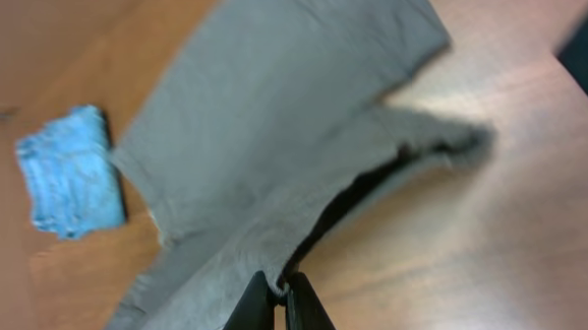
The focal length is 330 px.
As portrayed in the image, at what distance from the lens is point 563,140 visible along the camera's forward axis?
309 mm

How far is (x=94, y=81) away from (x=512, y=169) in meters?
0.727

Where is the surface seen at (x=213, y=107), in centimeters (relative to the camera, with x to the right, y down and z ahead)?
(-12.0, -8.6, 48.6)

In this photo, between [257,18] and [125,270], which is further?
[125,270]

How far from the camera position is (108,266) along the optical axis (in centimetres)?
64.8

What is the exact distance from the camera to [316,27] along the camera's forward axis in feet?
1.337

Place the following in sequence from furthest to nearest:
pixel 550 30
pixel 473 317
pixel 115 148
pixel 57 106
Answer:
1. pixel 57 106
2. pixel 115 148
3. pixel 473 317
4. pixel 550 30

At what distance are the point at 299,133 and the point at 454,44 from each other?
7.68 inches

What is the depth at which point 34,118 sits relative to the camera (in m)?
0.788

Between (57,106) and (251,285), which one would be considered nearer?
(251,285)

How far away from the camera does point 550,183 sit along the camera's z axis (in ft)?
1.030

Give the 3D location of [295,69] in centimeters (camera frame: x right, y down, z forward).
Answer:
(0.1, -12.1, 42.2)

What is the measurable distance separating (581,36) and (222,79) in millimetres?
397

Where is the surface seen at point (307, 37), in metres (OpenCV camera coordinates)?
(0.017, -0.159, 0.413)

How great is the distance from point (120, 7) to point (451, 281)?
67.8cm

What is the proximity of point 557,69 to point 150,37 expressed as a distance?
0.579 m

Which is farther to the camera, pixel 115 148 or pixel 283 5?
pixel 115 148

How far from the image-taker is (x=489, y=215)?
1.105 feet

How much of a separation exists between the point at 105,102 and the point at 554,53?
27.50 inches

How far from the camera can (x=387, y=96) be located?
15.08 inches

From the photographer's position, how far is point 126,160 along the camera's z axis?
1.937ft

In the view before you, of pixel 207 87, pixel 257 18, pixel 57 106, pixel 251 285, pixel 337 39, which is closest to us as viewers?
pixel 251 285

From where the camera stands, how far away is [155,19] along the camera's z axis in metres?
0.567
